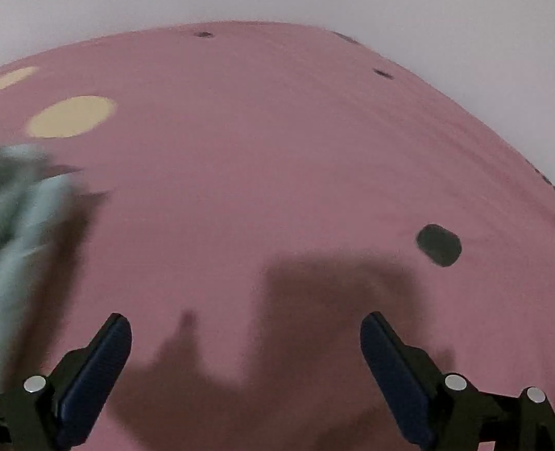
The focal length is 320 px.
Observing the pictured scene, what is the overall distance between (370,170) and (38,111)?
0.401 m

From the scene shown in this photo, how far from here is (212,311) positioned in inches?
6.73

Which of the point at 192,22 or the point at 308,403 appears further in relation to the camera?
the point at 192,22

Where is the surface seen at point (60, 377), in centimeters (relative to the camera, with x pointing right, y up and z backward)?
(-5.6, -3.9, -6.3)

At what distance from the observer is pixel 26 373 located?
0.396 feet

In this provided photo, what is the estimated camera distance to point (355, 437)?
131mm

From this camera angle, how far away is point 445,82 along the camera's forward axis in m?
0.587

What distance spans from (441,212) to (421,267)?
0.078 metres

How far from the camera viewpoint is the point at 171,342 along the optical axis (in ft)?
0.502

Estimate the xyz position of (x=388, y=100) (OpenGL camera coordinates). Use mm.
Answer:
(166, 186, -438)

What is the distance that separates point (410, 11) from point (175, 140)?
2.190 ft

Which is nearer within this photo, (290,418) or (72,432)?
(72,432)

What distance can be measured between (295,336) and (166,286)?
7.9cm

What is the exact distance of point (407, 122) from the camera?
39.4 cm

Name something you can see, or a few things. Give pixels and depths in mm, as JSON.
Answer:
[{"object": "pink spotted bed sheet", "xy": [273, 168], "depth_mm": 271}]

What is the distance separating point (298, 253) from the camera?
0.210 meters

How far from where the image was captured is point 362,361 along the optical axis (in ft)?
0.534

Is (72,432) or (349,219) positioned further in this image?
(349,219)
